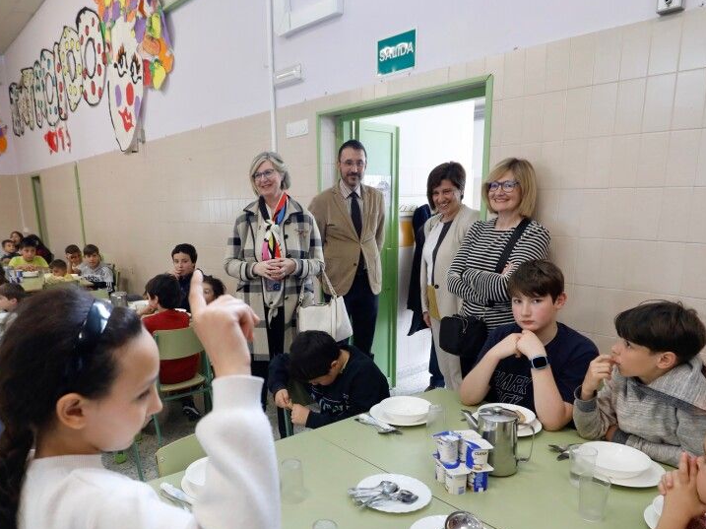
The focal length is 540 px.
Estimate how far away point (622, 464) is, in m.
1.51
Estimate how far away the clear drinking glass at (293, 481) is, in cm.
141.0
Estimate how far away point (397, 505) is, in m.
1.41
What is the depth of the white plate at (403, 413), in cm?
183.4
